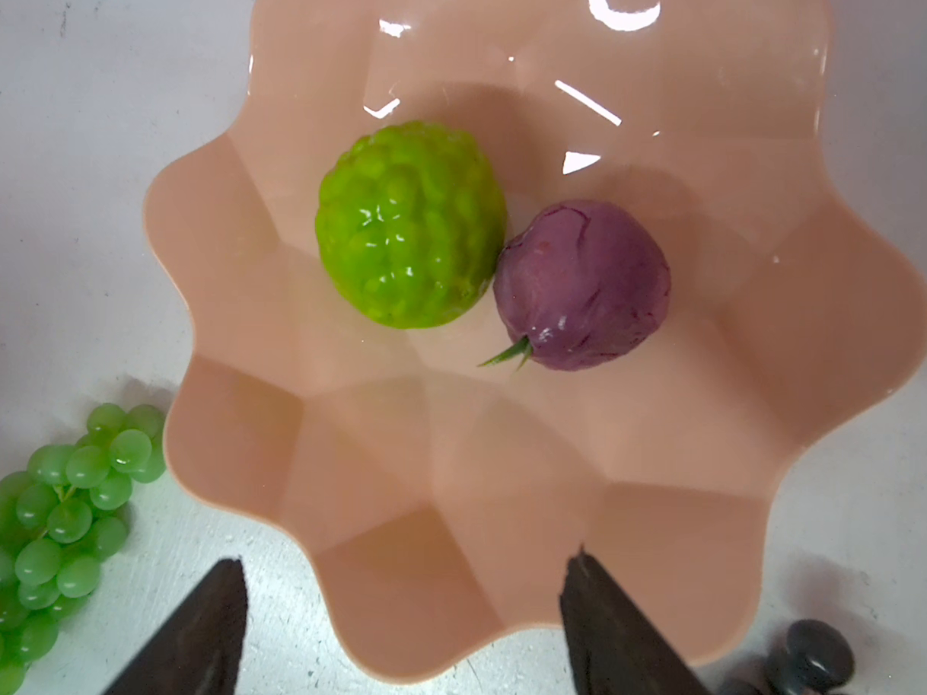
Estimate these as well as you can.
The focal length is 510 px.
If the gripper was sweeping leftward in the camera view to line up with the mauve ball at pixel (583,278) and stopped now, which describes its error, stopped short or overshot? Overshot
Measuring horizontal pixel position from the image's left edge, is the lime-green ball at pixel (411,202) nearer to that edge than the mauve ball at pixel (583,278)? Yes
